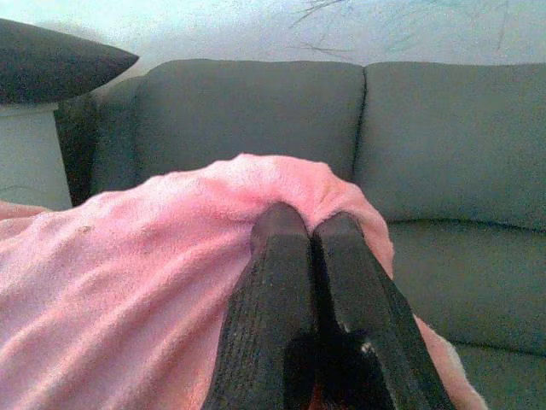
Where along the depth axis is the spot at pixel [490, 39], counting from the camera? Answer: About 33.1 in
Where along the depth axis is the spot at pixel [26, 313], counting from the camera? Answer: About 3.5 in
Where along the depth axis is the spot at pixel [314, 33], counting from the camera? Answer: About 36.4 in
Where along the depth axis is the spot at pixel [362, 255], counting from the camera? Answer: About 2.8 in
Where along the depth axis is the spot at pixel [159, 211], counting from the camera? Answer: About 4.2 in
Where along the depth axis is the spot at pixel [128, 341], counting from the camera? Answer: About 3.2 in
